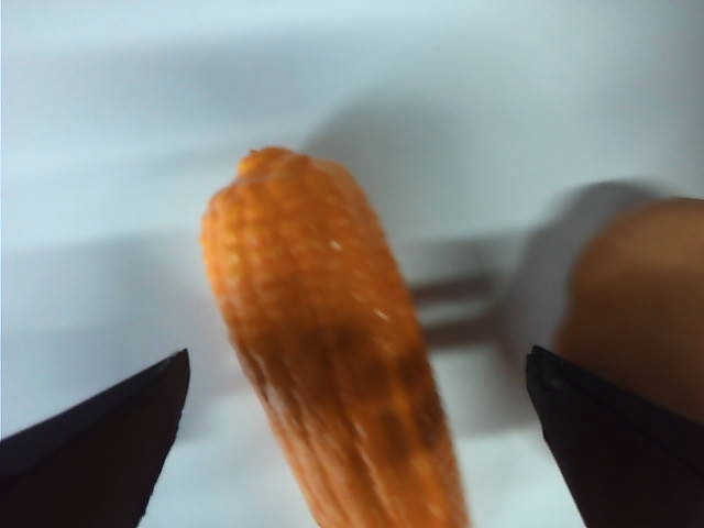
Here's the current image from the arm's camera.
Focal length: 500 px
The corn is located 24 millimetres from the end effector's fingertips.
